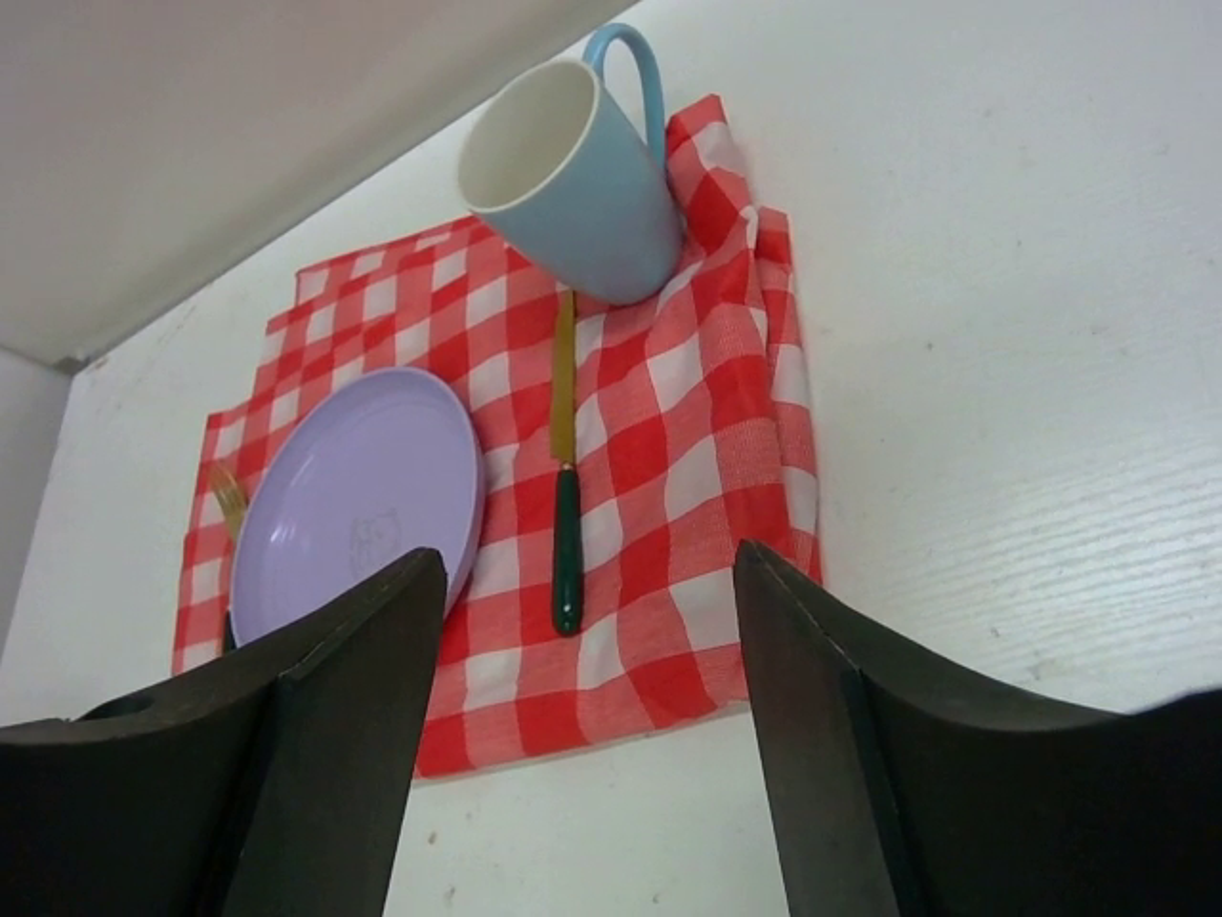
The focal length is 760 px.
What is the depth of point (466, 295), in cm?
46.9
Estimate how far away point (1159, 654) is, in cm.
24.2
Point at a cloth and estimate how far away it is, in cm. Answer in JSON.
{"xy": [694, 411], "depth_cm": 32.6}
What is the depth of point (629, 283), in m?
0.378
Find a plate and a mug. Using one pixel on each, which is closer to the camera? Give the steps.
Plate: pixel (375, 478), depth ≈ 46.1 cm
Mug: pixel (558, 172), depth ≈ 31.1 cm
Depths: 31.1 < 46.1
Closer: mug
